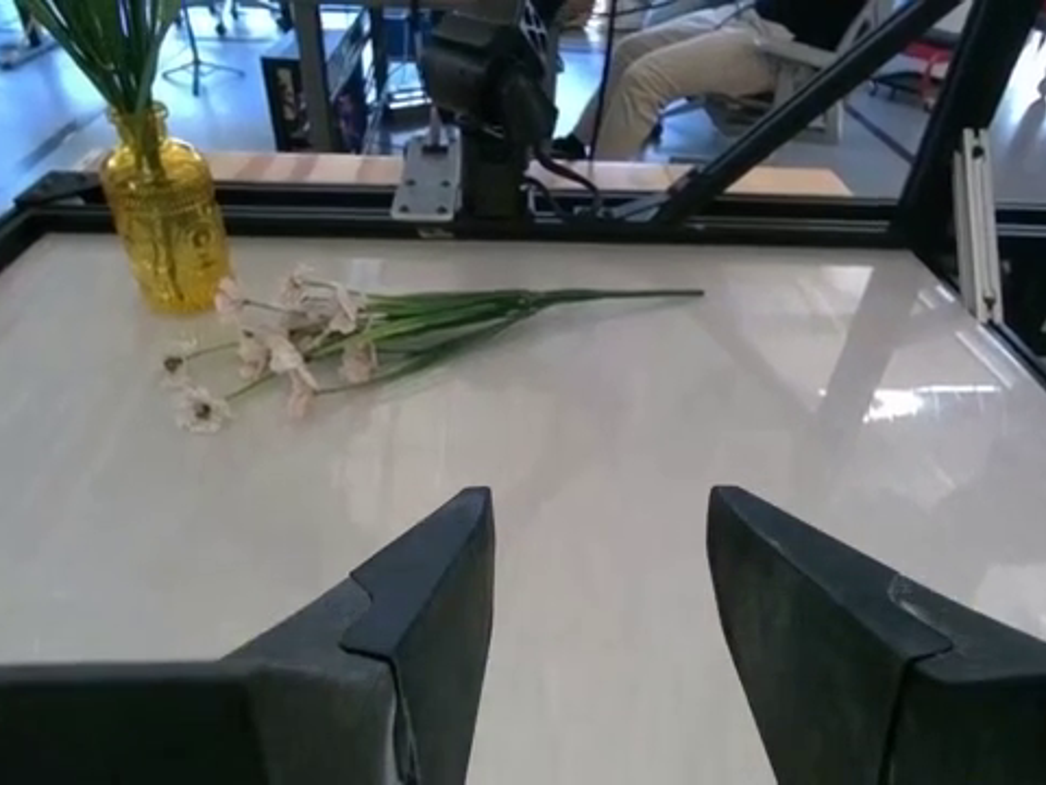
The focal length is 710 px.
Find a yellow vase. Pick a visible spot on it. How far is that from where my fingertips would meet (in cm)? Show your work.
Where the fingertips would meet: at (601, 522), depth ≈ 11.0 cm
Yellow vase: at (153, 173), depth ≈ 43.1 cm
Forward = object depth - fingertip depth = 43.1 - 11.0 = 32.1 cm
Right of the fingertips ≈ -24.6 cm
Down from the fingertips ≈ -15.8 cm
Distance = √(forward² + right² + down²) = √(32.1² + (-24.6)² + (-15.8)²) = 43.4 cm
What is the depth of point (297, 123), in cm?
234.9
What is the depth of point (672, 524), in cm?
35.6
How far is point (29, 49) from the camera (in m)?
3.706
